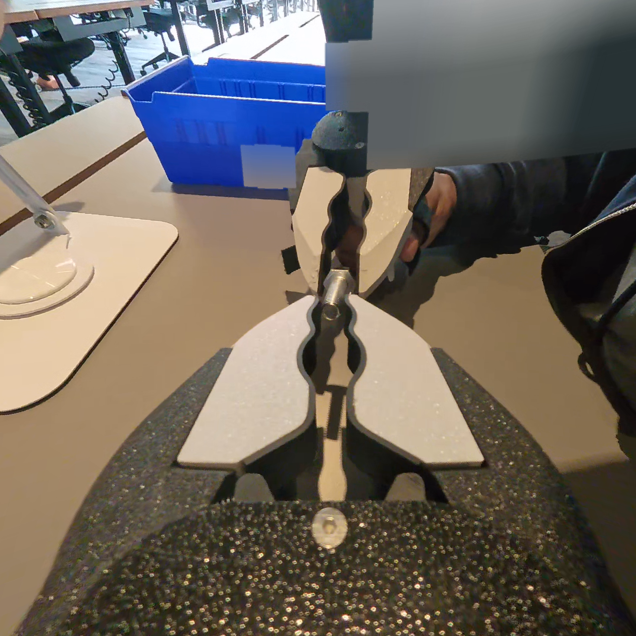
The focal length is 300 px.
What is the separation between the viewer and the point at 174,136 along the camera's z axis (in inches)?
14.56

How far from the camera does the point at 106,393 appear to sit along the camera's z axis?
213 mm

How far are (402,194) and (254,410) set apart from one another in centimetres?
15.0

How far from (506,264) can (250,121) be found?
1.071 feet

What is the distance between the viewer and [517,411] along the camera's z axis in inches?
8.04

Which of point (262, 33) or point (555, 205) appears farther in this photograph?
point (262, 33)

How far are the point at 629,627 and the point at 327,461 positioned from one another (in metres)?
0.160

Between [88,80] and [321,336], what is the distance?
4.410m

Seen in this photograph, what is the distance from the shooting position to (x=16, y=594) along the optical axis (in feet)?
0.470

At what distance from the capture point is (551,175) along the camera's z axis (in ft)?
0.942

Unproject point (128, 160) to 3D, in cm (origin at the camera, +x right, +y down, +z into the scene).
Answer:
(-27.7, -23.1, 46.6)

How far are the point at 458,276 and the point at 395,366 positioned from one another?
0.840 ft

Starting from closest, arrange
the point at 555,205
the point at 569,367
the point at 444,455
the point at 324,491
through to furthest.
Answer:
the point at 444,455, the point at 324,491, the point at 569,367, the point at 555,205

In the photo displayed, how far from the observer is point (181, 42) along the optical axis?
11.032ft

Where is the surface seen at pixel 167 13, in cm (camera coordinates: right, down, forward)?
(-155.9, -318.1, 332.7)

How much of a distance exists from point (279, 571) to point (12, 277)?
1.141 feet

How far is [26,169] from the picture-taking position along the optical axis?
1.432 ft

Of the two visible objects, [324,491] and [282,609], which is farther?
[324,491]

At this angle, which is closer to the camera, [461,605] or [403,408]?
[461,605]

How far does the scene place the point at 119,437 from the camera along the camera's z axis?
0.193 meters

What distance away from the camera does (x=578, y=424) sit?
19.8cm

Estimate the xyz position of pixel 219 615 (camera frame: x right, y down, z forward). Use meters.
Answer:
(-0.013, 0.040, 0.040)

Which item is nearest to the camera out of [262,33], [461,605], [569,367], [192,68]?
[461,605]
